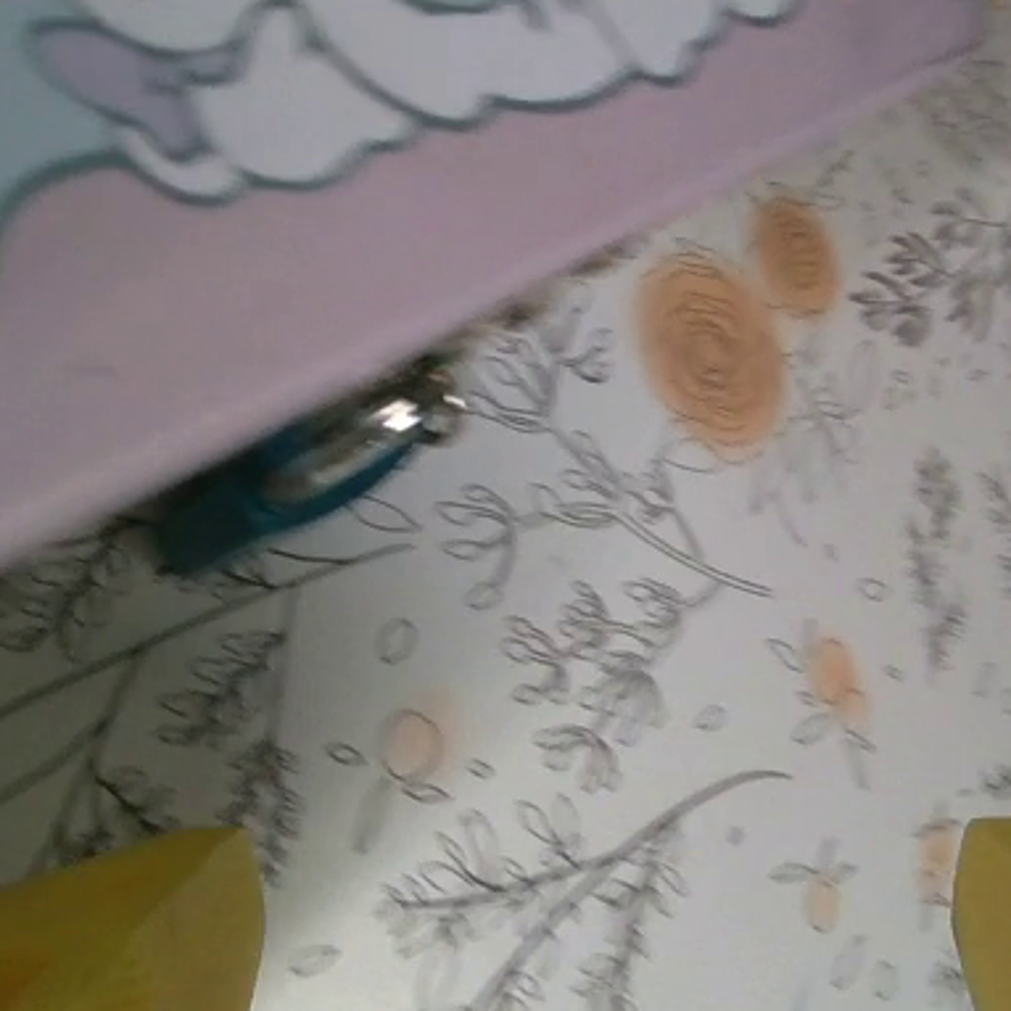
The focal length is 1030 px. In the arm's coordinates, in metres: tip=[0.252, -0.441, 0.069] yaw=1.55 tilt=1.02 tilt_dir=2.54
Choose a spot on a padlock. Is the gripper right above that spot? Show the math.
Padlock: pixel (294, 460)
Spot straight below the gripper: (355, 867)
Error right in the image ~ -0.028 m
Error up in the image ~ 0.036 m
Image right, in the arm's axes = (cos(yaw), sin(yaw)) = (cos(1.55), sin(1.55)) = (0.021, 1.000)
Image up, in the arm's axes = (-sin(yaw), cos(yaw)) = (-1.000, 0.021)
Move = error right * image right + error up * image up = -0.028 * (0.021, 1.000) + 0.036 * (-1.000, 0.021) = (-0.037, -0.027) m
Goal = tip + move = (0.252, -0.441) + (-0.037, -0.027) = (0.215, -0.468) m
Distance to move = sqrt((-0.037)**2 + (-0.027)**2) = 0.046 m
Lined up (within 0.02 m)? 0.046 >= 0.02, so no
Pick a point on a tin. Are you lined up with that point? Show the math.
Tin: pixel (135, 254)
Spot straight below the gripper: (355, 867)
Error right in the image ~ -0.056 m
Error up in the image ~ 0.028 m
Image right, in the arm's axes = (cos(yaw), sin(yaw)) = (cos(1.55), sin(1.55)) = (0.021, 1.000)
Image up, in the arm's axes = (-sin(yaw), cos(yaw)) = (-1.000, 0.021)
Move = error right * image right + error up * image up = -0.056 * (0.021, 1.000) + 0.028 * (-1.000, 0.021) = (-0.029, -0.055) m
Goal = tip + move = (0.252, -0.441) + (-0.029, -0.055) = (0.223, -0.496) m
Distance to move = sqrt((-0.029)**2 + (-0.055)**2) = 0.062 m
Lined up (within 0.02 m)? 0.062 >= 0.02, so no
